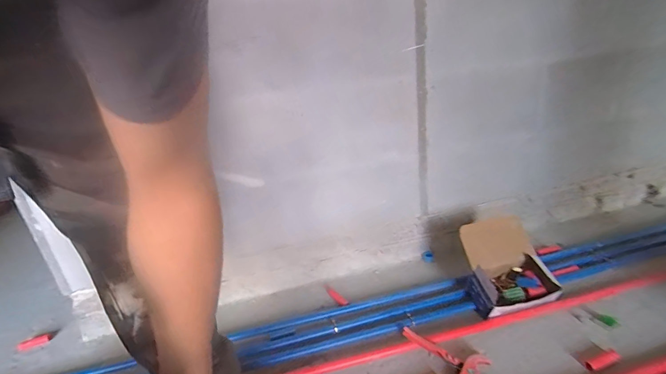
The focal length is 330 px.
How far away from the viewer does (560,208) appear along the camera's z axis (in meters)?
1.133

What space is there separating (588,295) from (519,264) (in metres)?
0.174

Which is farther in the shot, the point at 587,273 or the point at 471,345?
the point at 587,273

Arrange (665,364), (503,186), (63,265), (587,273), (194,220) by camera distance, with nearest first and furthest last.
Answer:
(194,220) < (665,364) < (63,265) < (587,273) < (503,186)

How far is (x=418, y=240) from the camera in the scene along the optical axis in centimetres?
105.7

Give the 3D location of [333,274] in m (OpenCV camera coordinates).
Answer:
(0.002, 0.263, 1.009)

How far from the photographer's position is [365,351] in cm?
77.5

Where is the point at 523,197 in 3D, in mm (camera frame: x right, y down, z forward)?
(636, 36, 1116)

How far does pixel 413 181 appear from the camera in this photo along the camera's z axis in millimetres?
964

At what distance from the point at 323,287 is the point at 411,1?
81.0cm

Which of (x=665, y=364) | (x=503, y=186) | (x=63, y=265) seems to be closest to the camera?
(x=665, y=364)

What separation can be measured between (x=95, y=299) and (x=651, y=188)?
1.849 meters

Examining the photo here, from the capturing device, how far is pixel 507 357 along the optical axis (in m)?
0.715

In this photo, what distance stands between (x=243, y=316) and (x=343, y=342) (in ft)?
1.047

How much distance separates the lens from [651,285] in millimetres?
812

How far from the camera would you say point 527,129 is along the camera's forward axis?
1058 mm

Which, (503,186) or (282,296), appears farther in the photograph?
(503,186)

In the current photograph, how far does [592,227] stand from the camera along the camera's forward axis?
1.104m

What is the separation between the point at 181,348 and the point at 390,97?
0.791 m

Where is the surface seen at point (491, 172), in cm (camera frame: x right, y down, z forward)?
(57.1, -5.3, 120.1)

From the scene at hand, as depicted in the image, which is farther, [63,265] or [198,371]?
[63,265]

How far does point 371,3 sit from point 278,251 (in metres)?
0.732

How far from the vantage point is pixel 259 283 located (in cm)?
96.5
